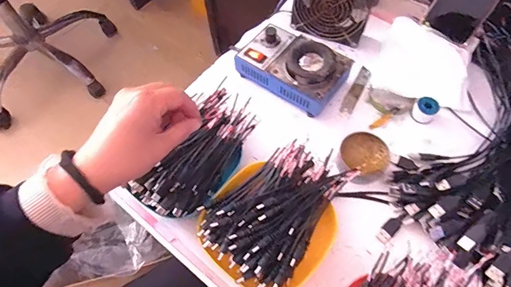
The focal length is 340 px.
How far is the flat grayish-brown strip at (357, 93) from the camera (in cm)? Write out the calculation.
Edge pixels: (366, 68), (342, 115)
True span ≈ 7.9 cm
Span in the image = √((366 - 342)² + (115 - 68)²) = 53 px
Depth = focal length · true span / span in the image = 340 · 7.9 / 53 = 50.7 cm
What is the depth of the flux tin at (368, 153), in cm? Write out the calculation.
Edge pixels: (339, 152), (390, 152)
True span ≈ 6.7 cm
Span in the image = 390 - 339 = 51 px
Depth = focal length · true span / span in the image = 340 · 6.7 / 51 = 44.7 cm
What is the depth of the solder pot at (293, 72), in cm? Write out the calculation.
Edge pixels: (250, 41), (336, 91)
True span ≈ 14.6 cm
Span in the image = √((336 - 250)² + (91 - 41)²) = 99 px
Depth = focal length · true span / span in the image = 340 · 14.6 / 99 = 50.1 cm
